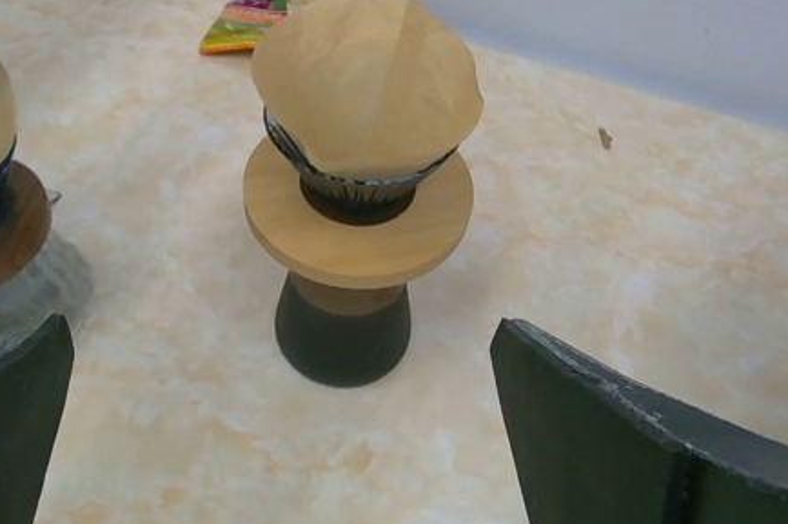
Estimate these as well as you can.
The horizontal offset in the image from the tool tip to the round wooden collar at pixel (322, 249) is 15 mm to the right.
